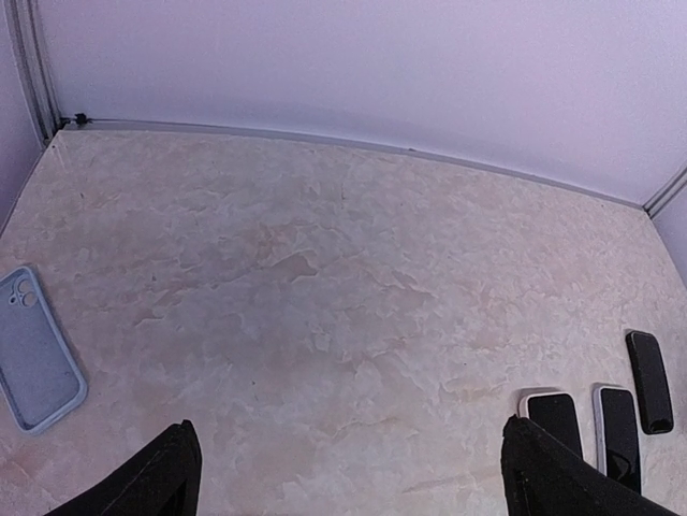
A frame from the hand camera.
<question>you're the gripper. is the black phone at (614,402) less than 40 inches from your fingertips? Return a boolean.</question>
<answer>true</answer>
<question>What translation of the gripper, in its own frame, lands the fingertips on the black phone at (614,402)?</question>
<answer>12.6 inches right, 8.6 inches down, 6.8 inches forward</answer>
